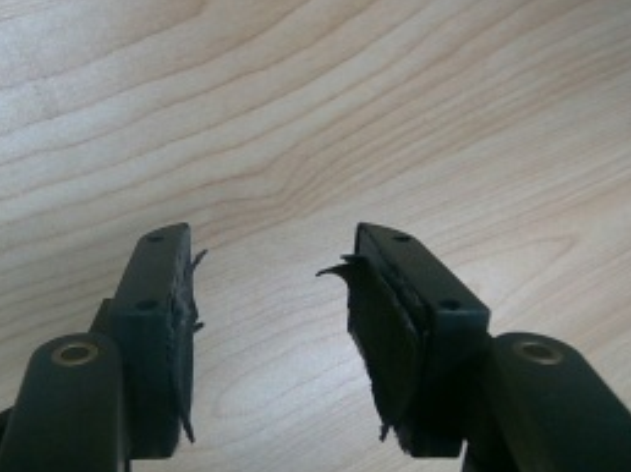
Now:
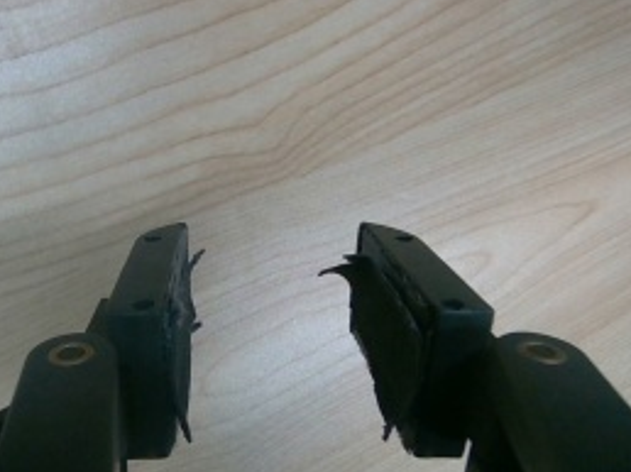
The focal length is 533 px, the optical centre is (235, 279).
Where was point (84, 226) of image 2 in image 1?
[109, 264]
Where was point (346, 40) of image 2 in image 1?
[341, 95]
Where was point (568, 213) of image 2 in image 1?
[551, 247]
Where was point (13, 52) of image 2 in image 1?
[48, 113]
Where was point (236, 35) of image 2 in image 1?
[242, 94]
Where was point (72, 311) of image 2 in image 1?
hidden
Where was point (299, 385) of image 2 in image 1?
[304, 407]
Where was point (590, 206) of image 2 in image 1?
[572, 240]
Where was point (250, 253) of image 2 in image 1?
[257, 286]
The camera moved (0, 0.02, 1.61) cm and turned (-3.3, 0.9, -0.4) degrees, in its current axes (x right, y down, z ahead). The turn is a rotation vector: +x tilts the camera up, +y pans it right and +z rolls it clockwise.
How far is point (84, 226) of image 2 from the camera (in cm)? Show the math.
In image 1: (109, 264)
Lens distortion: small
Without the rotation = (109, 264) rotated by (3.3, -0.9, 0.4) degrees = (100, 232)
Shift in x = 100 − 84 = 16 px
Pixels from centre = 100 − 235 = -135 px
Depth = (focal length × move right − pixels from centre × move ahead) / shift = (533 × 0 − (-135) × 1.61) / 16 = (0 − (-217.35)) / 16 = 217.35 / 16 = 13.6 cm
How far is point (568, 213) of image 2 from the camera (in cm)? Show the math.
In image 1: (551, 247)
Lens distortion: small
Without the rotation = (551, 247) rotated by (3.3, -0.9, 0.4) degrees = (542, 219)
Shift in x = 542 − 568 = -26 px
Pixels from centre = 542 − 235 = 307 px
Depth = (focal length × move right − pixels from centre × move ahead) / shift = (533 × 0 − 307 × 1.61) / (-26) = (0 − 494.27) / (-26) = -494.27 / (-26) = 19.0 cm
